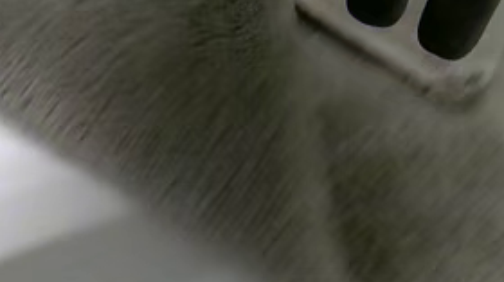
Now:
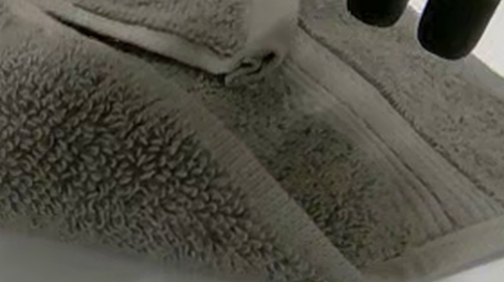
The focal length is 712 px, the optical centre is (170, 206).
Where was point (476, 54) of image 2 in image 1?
out of view
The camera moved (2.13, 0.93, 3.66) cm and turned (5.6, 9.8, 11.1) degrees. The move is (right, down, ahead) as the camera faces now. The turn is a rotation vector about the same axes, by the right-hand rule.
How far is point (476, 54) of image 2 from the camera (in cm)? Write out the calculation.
Same point in image 1: out of view, so can't triangulate
Depth ≈ 27.2 cm
